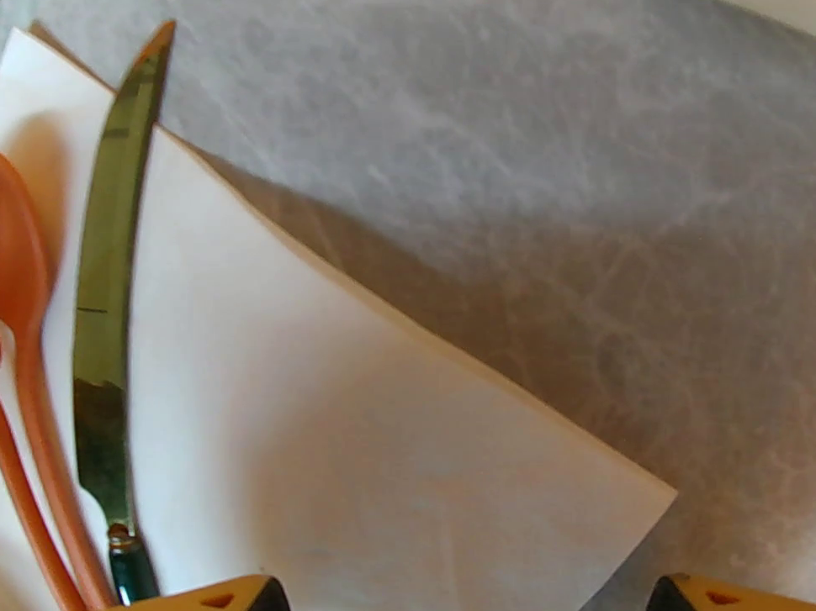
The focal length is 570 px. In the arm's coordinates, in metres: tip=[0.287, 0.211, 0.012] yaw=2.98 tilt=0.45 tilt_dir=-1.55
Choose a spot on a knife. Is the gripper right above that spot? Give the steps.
Knife: pixel (103, 299)
Where the gripper would land: (473, 570)
Error right in the image ≈ -0.076 m
Error up in the image ≈ 0.052 m
Image right, in the arm's axes = (cos(yaw), sin(yaw)) = (cos(2.98), sin(2.98)) = (-0.987, 0.161)
Image up, in the arm's axes = (-sin(yaw), cos(yaw)) = (-0.161, -0.987)
Move = error right × image right + error up × image up = -0.076 × (-0.987, 0.161) + 0.052 × (-0.161, -0.987) = (0.067, -0.064) m
Goal = tip + move = (0.287, 0.211) + (0.067, -0.064) = (0.354, 0.147) m
Length of the move = √(0.067² + (-0.064)²) = 0.093 m
Lined up (within 0.02 m)? 0.093 ≥ 0.02, so no
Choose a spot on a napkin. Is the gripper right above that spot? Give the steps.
Napkin: pixel (436, 523)
Where the gripper would land: (473, 570)
Error right in the image ≈ -0.008 m
Error up in the image ≈ 0.010 m
Image right, in the arm's axes = (cos(yaw), sin(yaw)) = (cos(2.98), sin(2.98)) = (-0.987, 0.161)
Image up, in the arm's axes = (-sin(yaw), cos(yaw)) = (-0.161, -0.987)
Move = error right × image right + error up × image up = -0.008 × (-0.987, 0.161) + 0.010 × (-0.161, -0.987) = (0.006, -0.011) m
Goal = tip + move = (0.287, 0.211) + (0.006, -0.011) = (0.293, 0.200) m
Length of the move = √(0.006² + (-0.011)²) = 0.013 m
Lined up (within 0.02 m)? 0.013 < 0.02, so yes
